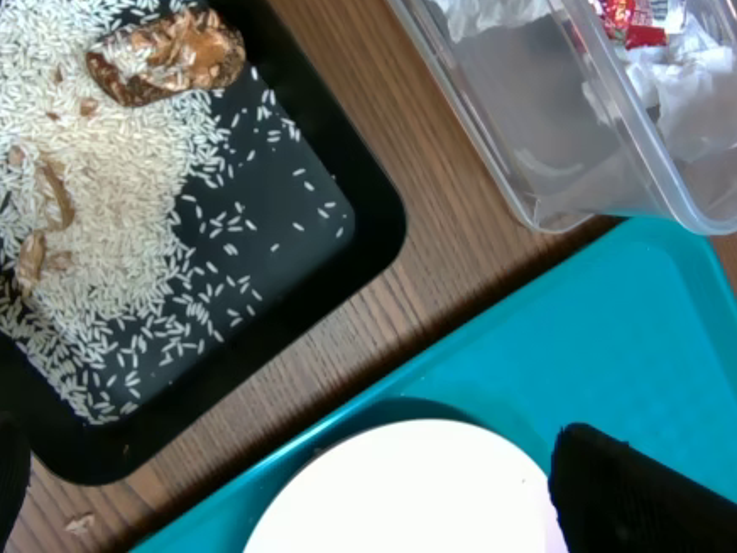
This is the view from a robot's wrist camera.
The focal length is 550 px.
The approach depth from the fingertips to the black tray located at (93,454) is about 4.2in.
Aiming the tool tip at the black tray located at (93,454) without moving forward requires 3.4in left and 4.5in down.
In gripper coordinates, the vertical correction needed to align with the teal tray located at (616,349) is 4.7in down.
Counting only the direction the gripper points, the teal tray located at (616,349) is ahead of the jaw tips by 7.5in.
